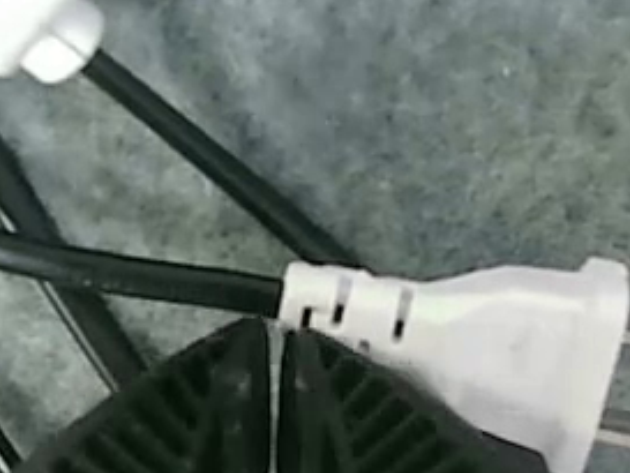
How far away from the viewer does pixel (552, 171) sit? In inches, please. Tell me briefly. The distance between the lens and pixel (552, 171) is 5.0 in.
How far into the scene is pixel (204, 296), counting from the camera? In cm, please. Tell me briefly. The camera is separated from pixel (204, 296) by 12.4 cm.
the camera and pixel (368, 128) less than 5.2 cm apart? no
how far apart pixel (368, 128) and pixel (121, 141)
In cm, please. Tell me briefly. Pixel (368, 128) and pixel (121, 141) are 3.0 cm apart.
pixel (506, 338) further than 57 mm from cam yes
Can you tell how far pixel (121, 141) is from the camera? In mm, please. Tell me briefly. The estimated depth of pixel (121, 141) from the camera is 126 mm.
